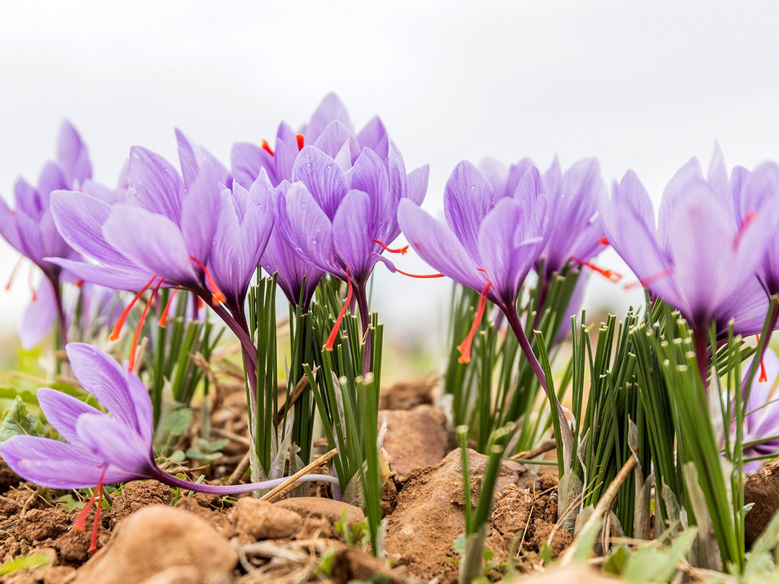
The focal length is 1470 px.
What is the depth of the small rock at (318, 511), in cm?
42.8
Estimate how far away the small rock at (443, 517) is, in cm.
44.4
